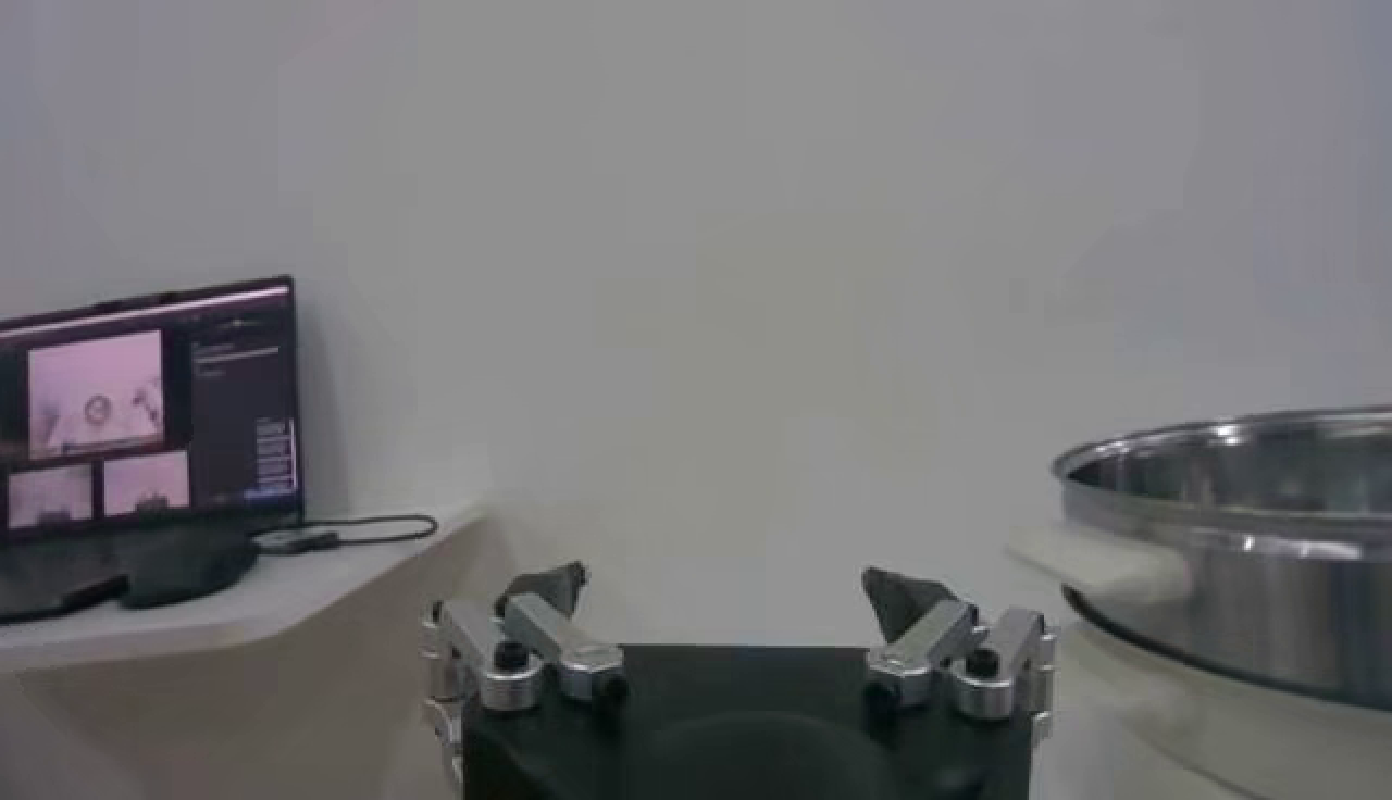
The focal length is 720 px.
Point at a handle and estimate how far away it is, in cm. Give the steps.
Pixel: (1114, 568)
Edges: (1008, 544), (1192, 588)
Span in the image = sqrt((1192 - 1008)^2 + (588 - 544)^2) = 189 px
Actual span ≈ 8.6 cm
Depth = focal length * actual span / span in the image = 720 * 8.6 / 189 = 32.8 cm
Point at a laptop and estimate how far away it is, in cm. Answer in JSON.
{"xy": [146, 381], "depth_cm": 72.8}
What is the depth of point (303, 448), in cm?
71.2
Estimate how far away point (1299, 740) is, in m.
0.28
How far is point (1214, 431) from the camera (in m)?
0.47
